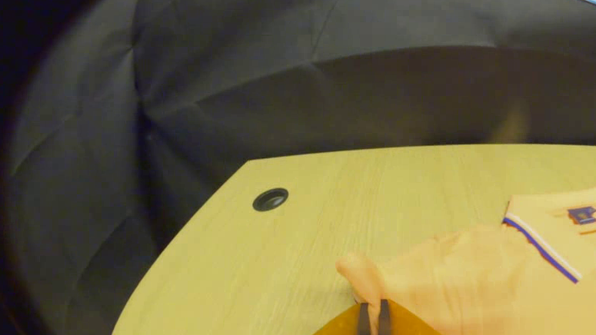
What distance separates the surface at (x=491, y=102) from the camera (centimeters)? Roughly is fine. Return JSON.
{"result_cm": 31}
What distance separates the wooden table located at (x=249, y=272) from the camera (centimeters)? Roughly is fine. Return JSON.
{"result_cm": 23}
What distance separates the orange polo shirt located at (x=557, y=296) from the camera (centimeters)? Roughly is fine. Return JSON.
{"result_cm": 8}
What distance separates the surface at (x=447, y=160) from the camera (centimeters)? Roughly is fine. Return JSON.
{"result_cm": 31}
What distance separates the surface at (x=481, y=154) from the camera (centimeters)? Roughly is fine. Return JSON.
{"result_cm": 30}
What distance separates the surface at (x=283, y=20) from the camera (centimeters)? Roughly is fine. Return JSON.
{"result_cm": 40}
